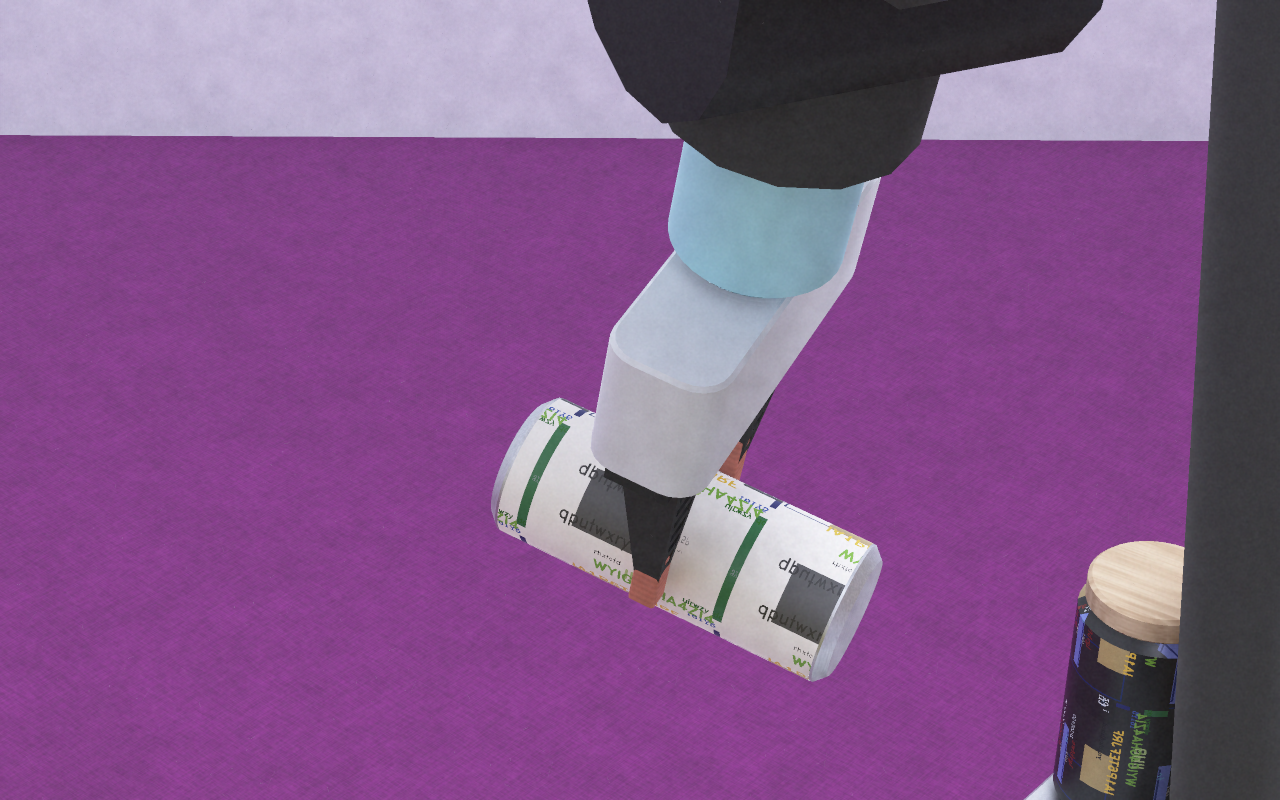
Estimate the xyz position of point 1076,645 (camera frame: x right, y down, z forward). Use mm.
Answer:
(226, 127, 1185)

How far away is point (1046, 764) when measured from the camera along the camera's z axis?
2.350 metres

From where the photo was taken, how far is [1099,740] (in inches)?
46.72

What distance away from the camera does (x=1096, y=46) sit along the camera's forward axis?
3554 millimetres

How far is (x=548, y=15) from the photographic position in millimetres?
3512

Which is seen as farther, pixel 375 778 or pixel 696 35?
pixel 375 778

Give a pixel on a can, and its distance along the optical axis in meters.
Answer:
(720, 557), 0.787 meters

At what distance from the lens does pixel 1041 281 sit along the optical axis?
323.6 cm

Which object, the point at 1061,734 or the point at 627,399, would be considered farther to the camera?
the point at 1061,734

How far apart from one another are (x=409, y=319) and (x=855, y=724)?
1.006 m

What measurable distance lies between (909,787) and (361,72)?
5.537ft

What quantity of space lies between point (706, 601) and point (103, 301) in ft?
8.162

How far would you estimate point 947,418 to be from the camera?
2921mm

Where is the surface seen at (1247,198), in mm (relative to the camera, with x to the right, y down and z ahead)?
(112, -37, 422)

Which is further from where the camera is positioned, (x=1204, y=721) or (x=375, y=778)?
(x=375, y=778)

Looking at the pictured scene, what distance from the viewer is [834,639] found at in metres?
0.781

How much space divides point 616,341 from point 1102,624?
1.830ft

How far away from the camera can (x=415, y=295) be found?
10.423 ft
